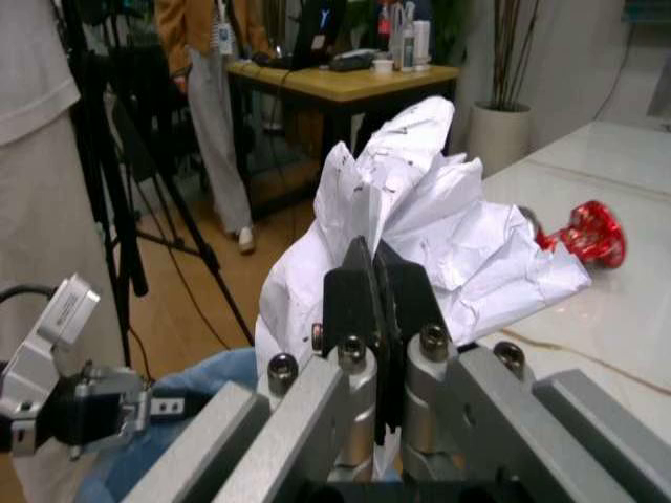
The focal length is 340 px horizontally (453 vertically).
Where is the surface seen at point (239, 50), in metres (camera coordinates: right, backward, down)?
(-0.519, -1.861, -0.835)

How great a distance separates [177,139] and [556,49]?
2533 mm

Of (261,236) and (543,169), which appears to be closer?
(543,169)

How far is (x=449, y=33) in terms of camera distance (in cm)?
256.3

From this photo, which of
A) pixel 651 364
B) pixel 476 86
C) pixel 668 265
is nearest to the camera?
pixel 651 364

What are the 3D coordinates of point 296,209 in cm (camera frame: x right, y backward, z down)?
(-26.4, -240.5, -23.0)

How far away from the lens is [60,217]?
0.506 m

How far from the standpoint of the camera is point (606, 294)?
315 mm

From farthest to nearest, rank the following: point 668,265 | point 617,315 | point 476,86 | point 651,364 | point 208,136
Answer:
point 476,86
point 208,136
point 668,265
point 617,315
point 651,364

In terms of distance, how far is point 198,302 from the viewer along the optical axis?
1.640 m

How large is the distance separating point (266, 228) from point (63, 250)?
1673 millimetres

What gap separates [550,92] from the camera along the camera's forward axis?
2.275 meters

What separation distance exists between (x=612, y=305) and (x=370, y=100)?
3.705 ft

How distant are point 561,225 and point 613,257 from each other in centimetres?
10.6

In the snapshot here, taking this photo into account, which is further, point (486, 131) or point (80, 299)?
point (486, 131)

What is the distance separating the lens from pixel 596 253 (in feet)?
1.041

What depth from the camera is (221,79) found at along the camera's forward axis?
6.023 feet

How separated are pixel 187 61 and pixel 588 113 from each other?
7.914ft

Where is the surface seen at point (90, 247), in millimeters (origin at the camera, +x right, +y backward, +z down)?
(-413, -568, -5)

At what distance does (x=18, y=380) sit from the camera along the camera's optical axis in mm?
243

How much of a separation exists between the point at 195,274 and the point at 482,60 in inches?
92.94

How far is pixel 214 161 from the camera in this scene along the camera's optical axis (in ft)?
6.239
